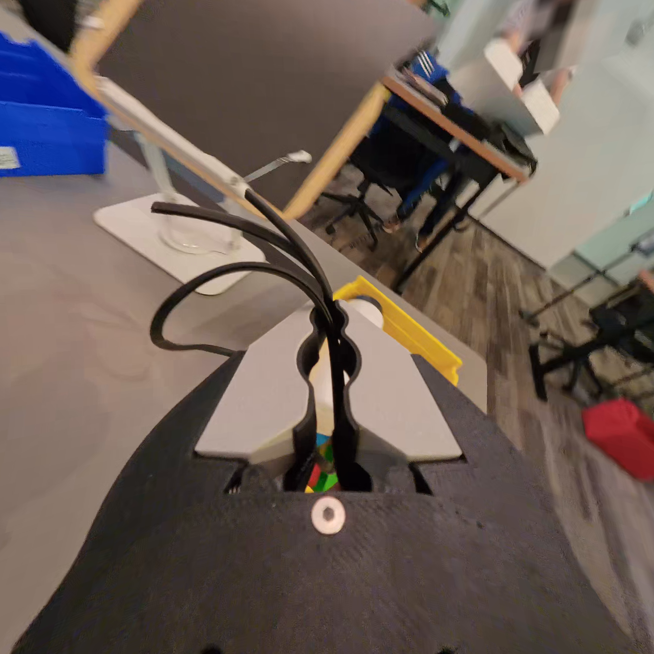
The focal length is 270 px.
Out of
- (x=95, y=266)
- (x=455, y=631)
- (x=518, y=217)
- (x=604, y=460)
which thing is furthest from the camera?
(x=518, y=217)

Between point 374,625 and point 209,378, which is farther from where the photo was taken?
point 209,378

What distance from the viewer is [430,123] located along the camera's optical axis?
1.403 m

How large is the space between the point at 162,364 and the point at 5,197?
1.077ft

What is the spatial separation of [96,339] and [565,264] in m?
5.579

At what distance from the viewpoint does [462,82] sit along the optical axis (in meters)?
1.235

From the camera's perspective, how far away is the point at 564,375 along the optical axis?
7.683ft

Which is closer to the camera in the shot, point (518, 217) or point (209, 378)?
point (209, 378)

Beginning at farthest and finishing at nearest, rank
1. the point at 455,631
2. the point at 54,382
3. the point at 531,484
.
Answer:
the point at 54,382 > the point at 531,484 > the point at 455,631

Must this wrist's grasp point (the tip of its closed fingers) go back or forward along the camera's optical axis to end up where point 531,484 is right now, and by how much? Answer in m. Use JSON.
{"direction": "back", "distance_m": 0.094}

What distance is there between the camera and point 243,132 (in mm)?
330

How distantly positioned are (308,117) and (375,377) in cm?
37.0

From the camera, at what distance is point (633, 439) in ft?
5.678

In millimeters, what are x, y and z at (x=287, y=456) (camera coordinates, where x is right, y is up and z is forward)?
(-10, -33, 70)

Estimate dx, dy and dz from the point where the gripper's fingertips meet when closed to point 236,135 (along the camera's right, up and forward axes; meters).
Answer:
(-0.109, 0.215, 0.177)

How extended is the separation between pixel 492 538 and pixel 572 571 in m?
0.015

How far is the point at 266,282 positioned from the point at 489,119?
1674 millimetres

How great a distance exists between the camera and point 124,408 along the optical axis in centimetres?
29.2

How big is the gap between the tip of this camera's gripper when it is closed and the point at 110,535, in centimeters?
12.2

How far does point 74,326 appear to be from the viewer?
318mm

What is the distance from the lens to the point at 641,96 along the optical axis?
2825 millimetres

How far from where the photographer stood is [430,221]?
2.403m

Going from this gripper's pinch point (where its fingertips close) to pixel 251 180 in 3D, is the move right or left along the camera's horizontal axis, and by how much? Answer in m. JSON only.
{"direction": "left", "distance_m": 0.091}

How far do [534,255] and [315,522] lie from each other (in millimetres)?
5073

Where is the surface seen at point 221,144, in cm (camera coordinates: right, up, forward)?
(-12.6, 21.9, 32.9)

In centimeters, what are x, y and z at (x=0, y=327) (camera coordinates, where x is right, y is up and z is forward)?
(-34.2, -0.1, 28.7)

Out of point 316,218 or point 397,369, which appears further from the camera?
point 316,218
